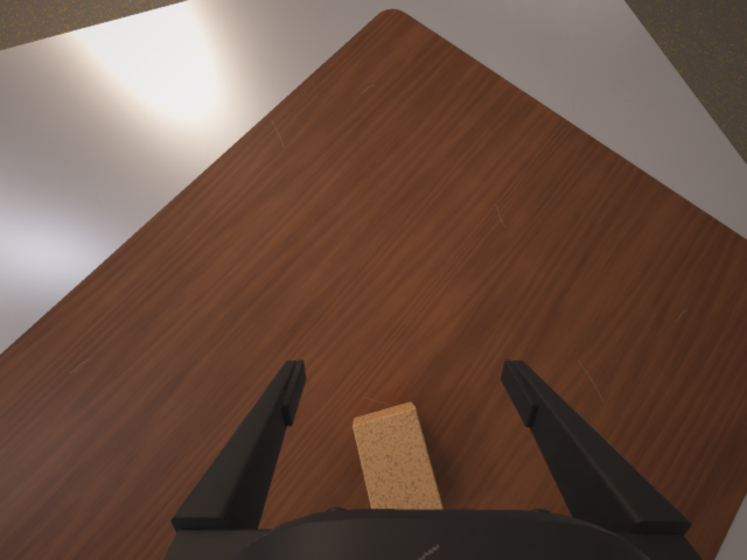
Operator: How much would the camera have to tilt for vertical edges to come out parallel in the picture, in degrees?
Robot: about 77°
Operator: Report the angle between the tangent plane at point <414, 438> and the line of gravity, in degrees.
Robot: about 90°
